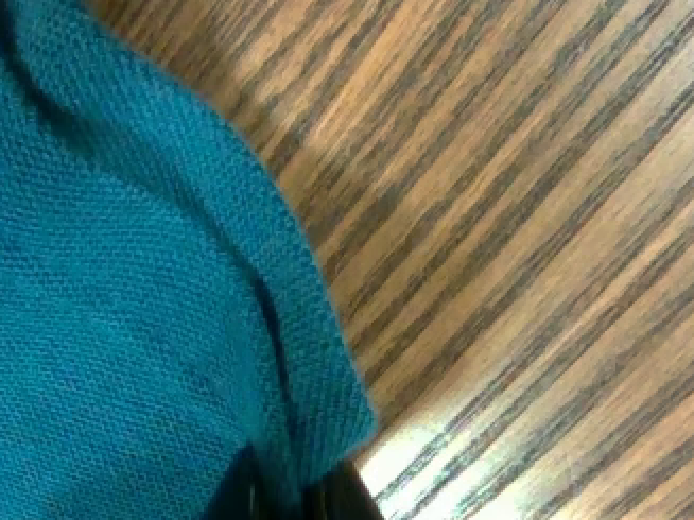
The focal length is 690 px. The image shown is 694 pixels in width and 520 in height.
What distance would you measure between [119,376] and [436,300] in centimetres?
4.5

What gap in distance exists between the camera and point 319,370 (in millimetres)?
90

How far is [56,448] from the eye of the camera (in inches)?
3.94

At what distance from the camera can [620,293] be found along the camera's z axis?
0.292 feet

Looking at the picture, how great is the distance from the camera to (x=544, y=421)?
0.096 m

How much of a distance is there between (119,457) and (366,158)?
5.6 centimetres

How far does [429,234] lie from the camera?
0.088m

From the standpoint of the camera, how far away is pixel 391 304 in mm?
91

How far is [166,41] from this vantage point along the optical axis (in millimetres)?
81

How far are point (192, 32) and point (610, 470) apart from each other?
0.263 ft

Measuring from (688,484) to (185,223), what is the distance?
0.251 feet

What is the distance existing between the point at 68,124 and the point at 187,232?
20 mm

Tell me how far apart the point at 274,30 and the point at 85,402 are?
0.058 meters

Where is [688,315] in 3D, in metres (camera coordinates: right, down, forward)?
(0.043, 0.007, 0.089)

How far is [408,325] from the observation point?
0.092 metres

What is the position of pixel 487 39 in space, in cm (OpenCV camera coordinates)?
(1.6, -2.5, 7.9)

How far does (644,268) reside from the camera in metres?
0.088

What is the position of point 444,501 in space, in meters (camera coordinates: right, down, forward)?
(0.014, 0.035, 0.102)
